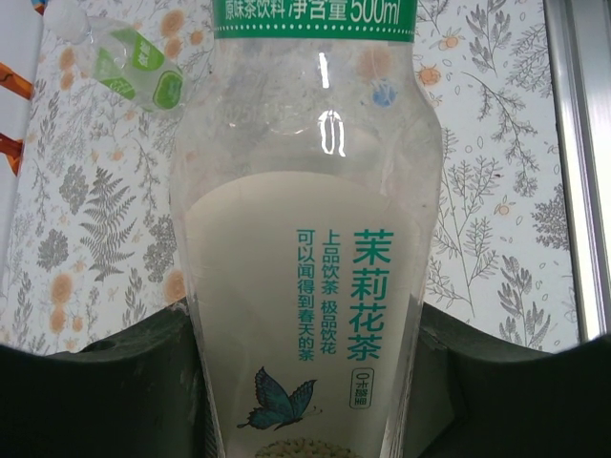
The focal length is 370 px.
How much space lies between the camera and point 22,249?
0.54 metres

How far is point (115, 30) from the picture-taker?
1.206ft

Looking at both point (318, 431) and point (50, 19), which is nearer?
point (318, 431)

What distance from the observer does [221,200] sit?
0.07 metres

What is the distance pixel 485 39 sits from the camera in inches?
13.55

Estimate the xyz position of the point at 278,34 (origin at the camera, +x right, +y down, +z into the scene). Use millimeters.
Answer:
(-4, -33, 64)

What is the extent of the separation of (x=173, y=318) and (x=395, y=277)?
0.06m

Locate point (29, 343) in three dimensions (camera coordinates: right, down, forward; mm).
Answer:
(-370, 154, 502)

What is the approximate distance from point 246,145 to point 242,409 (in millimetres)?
62

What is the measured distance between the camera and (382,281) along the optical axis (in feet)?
0.24

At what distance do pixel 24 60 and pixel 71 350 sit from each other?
0.50m

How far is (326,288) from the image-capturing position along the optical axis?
73 mm

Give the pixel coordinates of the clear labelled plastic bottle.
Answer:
(305, 191)

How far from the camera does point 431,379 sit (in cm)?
7.6

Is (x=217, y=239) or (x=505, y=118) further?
(x=505, y=118)

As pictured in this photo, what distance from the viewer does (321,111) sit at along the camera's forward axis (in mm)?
65

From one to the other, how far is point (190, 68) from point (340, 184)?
48.1cm
